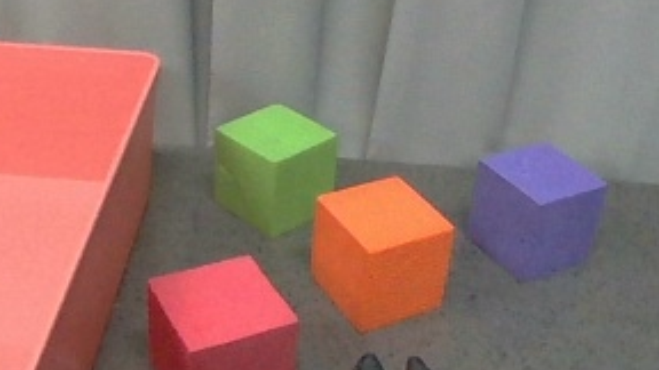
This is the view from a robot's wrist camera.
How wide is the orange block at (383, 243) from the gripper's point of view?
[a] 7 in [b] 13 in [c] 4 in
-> c
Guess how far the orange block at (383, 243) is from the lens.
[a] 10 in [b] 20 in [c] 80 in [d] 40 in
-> b
